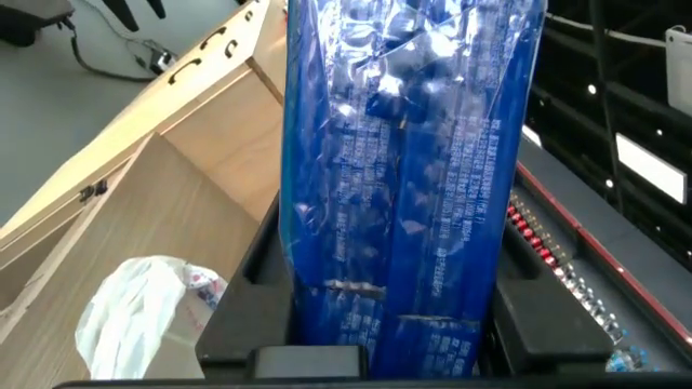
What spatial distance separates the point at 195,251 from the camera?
2.185ft

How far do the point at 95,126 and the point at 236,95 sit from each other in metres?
1.314

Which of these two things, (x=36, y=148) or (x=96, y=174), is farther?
(x=36, y=148)

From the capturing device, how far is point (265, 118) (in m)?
0.763

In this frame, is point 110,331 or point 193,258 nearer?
point 110,331

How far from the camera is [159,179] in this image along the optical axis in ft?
2.236

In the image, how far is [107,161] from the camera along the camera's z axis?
794 mm

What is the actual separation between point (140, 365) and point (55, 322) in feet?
0.381

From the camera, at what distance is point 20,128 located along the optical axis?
1325 millimetres

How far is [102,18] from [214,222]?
84.02 inches

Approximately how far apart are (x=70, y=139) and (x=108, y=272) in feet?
4.398

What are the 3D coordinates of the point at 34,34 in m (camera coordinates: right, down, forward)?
(-1.340, -0.686, 1.532)

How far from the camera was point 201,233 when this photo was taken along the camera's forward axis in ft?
2.322

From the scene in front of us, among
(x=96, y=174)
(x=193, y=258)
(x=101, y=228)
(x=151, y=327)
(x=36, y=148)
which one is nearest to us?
(x=151, y=327)

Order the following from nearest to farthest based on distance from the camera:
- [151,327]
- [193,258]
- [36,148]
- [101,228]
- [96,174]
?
[151,327], [101,228], [193,258], [96,174], [36,148]

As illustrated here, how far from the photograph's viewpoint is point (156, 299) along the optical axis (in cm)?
41.9

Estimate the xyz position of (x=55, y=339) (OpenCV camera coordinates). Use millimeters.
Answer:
(-323, 166, 395)

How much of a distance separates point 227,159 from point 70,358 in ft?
1.610

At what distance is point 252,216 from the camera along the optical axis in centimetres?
91.1

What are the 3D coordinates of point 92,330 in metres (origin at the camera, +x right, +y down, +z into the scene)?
(-0.295, 0.162, 0.413)

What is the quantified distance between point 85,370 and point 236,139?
50.1 centimetres

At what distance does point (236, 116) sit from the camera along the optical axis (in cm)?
75.5

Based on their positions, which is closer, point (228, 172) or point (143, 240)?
point (143, 240)
